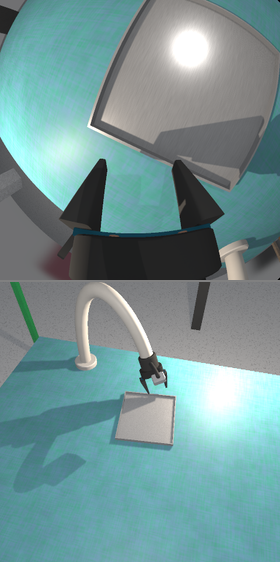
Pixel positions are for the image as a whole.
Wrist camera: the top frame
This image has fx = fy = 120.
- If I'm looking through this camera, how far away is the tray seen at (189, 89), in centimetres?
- around 11.2 cm
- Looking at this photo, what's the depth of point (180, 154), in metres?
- around 0.131 m
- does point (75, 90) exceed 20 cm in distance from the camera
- nope
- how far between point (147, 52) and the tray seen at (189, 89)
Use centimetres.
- around 5.8 cm
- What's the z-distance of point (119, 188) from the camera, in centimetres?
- around 15.9 cm
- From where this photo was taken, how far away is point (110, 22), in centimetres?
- around 10.6 cm
